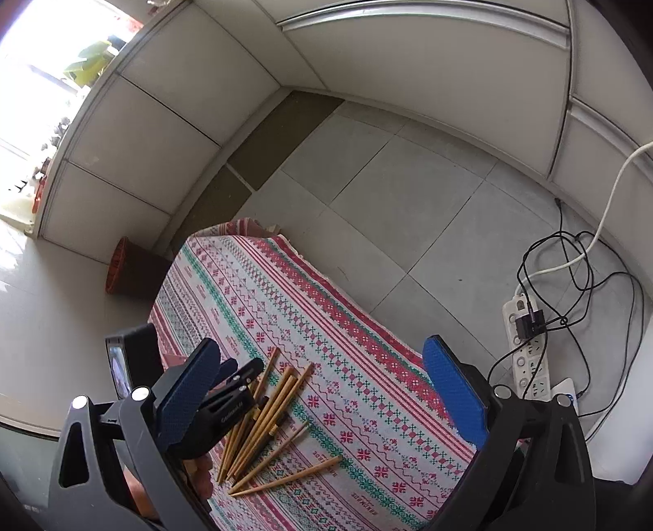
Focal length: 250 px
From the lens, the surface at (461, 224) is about 48.5 centimeters away.
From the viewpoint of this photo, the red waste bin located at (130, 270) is 78.4 centimeters away.
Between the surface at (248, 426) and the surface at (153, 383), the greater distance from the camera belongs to the surface at (248, 426).
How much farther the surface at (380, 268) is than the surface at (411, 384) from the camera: 33.5 centimeters.
